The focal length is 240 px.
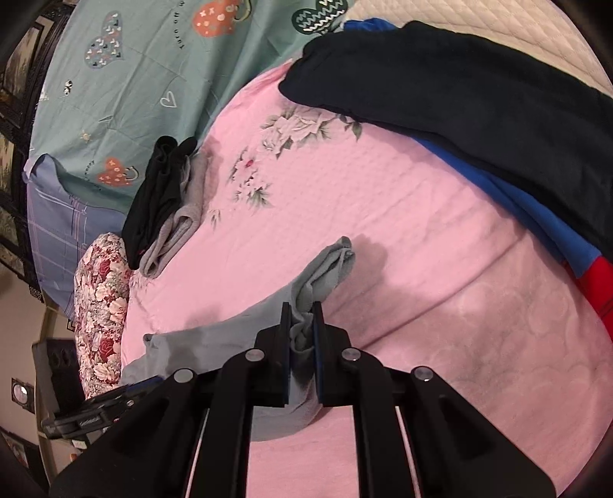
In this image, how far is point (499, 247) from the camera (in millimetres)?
109

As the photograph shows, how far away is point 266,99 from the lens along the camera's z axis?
412mm

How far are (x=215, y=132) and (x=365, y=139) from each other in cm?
38.7

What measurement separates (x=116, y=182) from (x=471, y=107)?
930mm

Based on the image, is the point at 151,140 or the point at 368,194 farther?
the point at 151,140

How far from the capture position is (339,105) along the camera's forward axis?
24.7 centimetres

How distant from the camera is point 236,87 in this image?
452 millimetres

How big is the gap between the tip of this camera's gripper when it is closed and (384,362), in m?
0.057

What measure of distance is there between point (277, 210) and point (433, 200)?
17.2cm

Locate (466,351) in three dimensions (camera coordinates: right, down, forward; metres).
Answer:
(0.089, 0.055, 0.097)

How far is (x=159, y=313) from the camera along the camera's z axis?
1.325 feet

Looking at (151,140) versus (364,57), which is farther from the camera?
(151,140)

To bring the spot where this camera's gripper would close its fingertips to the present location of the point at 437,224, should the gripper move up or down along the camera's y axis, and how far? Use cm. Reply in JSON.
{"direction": "up", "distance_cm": 5.4}

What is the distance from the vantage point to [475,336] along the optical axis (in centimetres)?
9.8

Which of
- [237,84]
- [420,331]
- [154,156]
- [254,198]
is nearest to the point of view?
[420,331]

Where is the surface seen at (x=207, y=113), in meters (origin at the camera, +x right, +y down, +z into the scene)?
(-0.246, -0.350, 0.493)

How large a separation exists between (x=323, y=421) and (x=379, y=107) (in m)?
0.282

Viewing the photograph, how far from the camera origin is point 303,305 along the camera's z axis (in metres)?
0.130

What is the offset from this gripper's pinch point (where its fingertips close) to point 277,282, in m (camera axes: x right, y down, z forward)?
(-0.026, -0.006, 0.091)

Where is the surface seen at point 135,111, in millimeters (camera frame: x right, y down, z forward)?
(-453, -373, 431)

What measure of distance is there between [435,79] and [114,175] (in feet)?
2.842

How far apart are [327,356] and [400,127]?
0.646ft

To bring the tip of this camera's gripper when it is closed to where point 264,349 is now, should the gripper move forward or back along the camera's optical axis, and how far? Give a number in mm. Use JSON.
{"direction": "back", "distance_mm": 44}

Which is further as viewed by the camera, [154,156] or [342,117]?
[154,156]

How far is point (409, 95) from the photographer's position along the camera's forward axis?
0.182m

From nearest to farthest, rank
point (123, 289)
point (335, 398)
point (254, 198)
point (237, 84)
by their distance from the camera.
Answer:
1. point (335, 398)
2. point (254, 198)
3. point (237, 84)
4. point (123, 289)

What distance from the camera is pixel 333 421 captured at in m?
0.123
